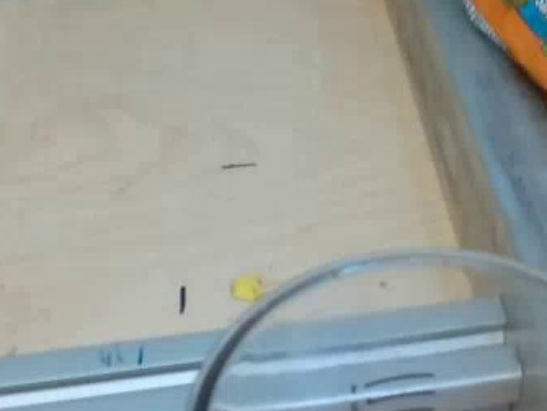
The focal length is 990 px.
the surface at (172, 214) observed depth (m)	0.347
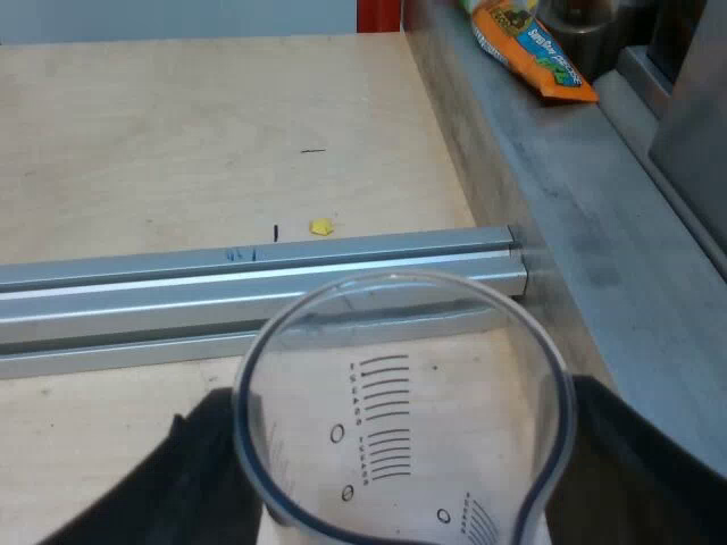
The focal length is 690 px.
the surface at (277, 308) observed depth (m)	0.244
